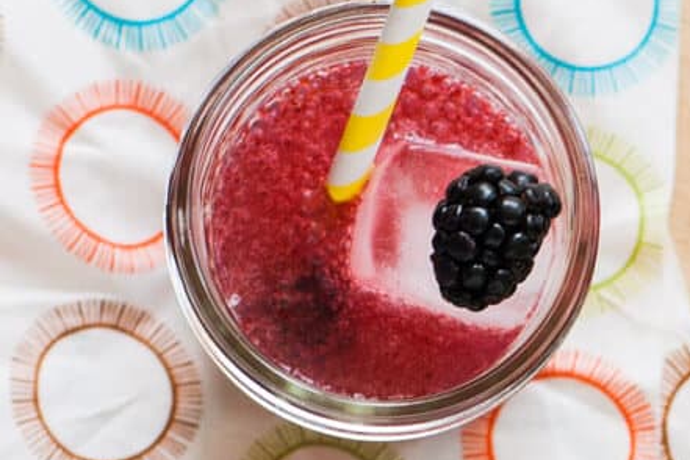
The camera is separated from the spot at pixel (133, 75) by 451 mm.
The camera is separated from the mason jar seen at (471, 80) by 442 mm.
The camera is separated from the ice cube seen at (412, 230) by 425 mm.
